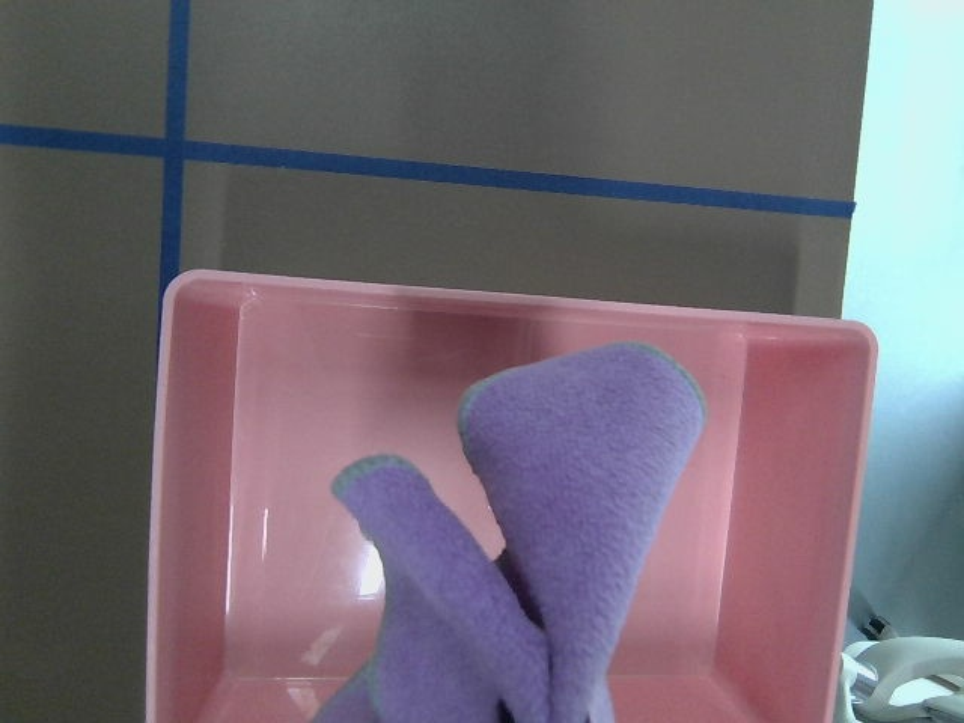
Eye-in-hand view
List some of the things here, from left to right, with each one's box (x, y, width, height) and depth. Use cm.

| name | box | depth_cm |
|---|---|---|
| pink plastic bin | [146, 271, 729, 452] | 40.2 |
| white plastic object | [854, 637, 110, 86] | 79.8 |

